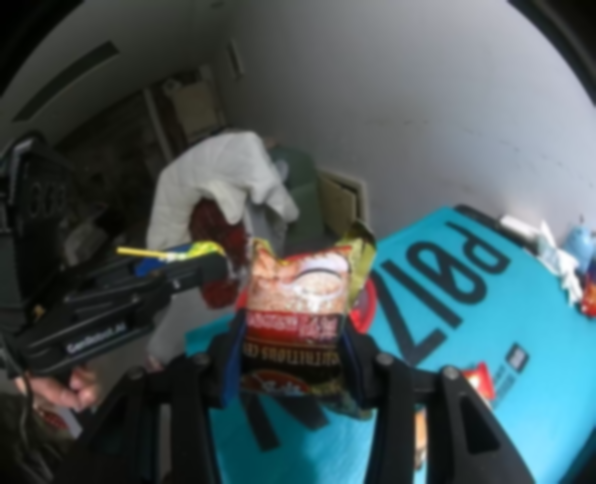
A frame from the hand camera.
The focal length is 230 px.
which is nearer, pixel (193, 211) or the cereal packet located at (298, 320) the cereal packet located at (298, 320)
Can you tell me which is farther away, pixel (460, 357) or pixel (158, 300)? pixel (460, 357)
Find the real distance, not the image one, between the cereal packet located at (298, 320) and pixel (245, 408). 22.5cm
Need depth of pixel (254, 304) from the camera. 9.0cm
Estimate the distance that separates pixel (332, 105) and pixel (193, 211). 68.7cm
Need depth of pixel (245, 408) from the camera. 22.8cm
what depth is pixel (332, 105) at 78.8cm
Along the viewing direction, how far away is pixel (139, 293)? 9.7cm
